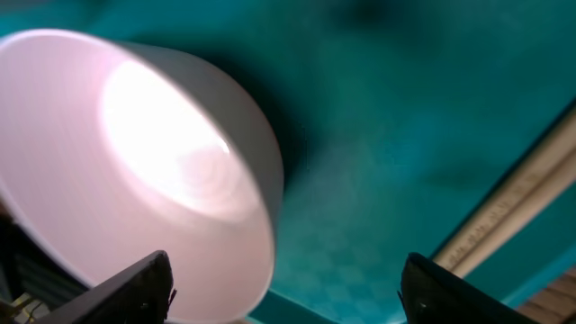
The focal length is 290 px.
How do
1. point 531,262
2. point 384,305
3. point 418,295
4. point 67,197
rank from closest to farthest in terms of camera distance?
point 418,295
point 531,262
point 67,197
point 384,305

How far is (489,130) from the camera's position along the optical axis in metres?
0.10

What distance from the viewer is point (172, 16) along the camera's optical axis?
4.82 inches

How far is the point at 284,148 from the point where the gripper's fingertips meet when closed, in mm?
56

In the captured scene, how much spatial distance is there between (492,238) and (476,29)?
3.19 inches

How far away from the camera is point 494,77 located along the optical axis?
97 millimetres

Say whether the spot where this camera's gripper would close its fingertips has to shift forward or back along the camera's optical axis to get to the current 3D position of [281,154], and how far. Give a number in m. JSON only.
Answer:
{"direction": "forward", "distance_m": 0.041}

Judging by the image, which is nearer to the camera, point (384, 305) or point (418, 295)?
point (418, 295)

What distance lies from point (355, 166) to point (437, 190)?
3.5cm

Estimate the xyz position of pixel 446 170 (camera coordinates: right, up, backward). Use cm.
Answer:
(6.4, -0.4, -11.6)

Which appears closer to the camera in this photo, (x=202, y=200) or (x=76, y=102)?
(x=76, y=102)

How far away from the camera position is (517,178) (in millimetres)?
106

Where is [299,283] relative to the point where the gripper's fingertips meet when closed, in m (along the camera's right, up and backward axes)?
(0.008, -0.036, -0.075)

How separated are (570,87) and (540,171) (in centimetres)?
2.9

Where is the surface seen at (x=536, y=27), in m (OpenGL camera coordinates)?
(0.077, 0.041, -0.088)

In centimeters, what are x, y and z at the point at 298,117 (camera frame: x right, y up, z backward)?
(0.6, 1.8, -12.5)

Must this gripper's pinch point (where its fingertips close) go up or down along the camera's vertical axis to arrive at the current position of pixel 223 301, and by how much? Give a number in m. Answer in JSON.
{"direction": "down", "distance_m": 0.026}

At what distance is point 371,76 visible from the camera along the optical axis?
10.9 cm

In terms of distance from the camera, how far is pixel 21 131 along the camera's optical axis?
0.12m

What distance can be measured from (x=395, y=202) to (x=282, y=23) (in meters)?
0.09

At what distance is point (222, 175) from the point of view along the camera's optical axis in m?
0.14

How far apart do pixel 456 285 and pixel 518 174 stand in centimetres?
6.2

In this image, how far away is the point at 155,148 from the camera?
146 millimetres

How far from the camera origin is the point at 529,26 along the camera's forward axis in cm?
8.9

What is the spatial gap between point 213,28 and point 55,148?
8.7cm

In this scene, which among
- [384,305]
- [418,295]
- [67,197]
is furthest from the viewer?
[384,305]

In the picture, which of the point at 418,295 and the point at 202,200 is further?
the point at 202,200
